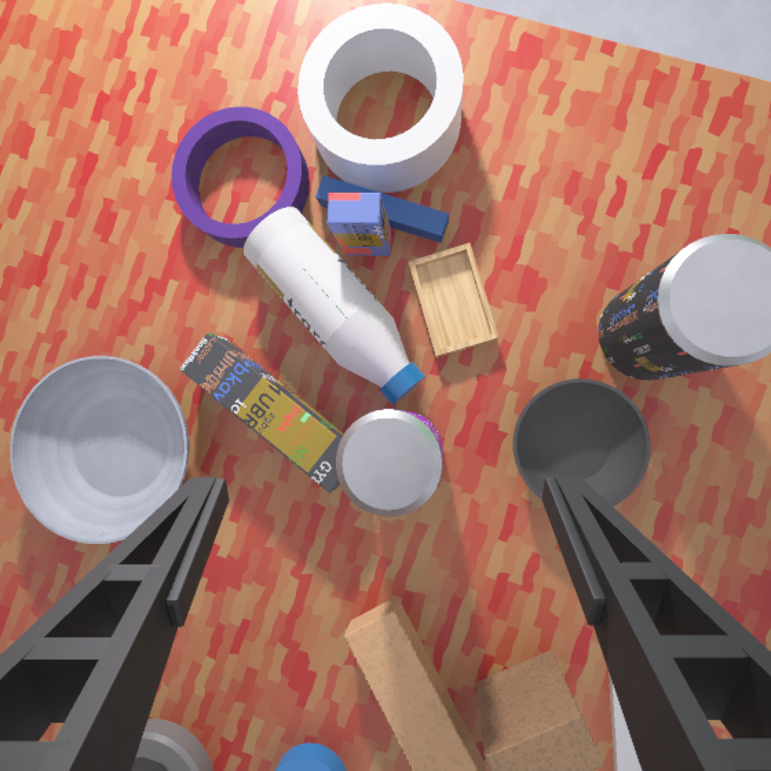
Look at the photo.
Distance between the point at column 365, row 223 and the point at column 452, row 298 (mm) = 92
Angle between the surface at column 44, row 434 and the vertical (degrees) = 50
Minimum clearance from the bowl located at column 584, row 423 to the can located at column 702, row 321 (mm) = 15
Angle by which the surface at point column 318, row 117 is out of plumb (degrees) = 90
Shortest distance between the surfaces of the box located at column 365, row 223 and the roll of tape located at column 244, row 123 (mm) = 38
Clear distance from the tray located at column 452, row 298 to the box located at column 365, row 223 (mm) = 16
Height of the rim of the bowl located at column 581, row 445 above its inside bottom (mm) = 23
